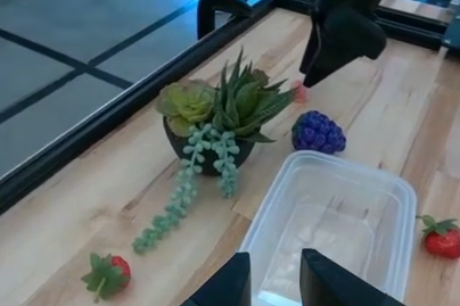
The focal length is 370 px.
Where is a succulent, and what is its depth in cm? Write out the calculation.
Pixel: (183, 104)
Opposite edges: (166, 119), (210, 86)
Size in the image = sqrt((210 - 166)^2 + (119 - 86)^2) = 55 px
Real size: about 5.6 cm
Depth = focal length * real size / size in the image = 370 * 5.6 / 55 = 37.7 cm
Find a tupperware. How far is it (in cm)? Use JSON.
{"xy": [338, 205], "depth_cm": 38.3}
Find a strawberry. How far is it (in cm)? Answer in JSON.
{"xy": [442, 240], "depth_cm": 33.4}
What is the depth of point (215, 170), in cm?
38.6
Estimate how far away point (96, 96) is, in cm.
187.8
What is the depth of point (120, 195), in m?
0.38
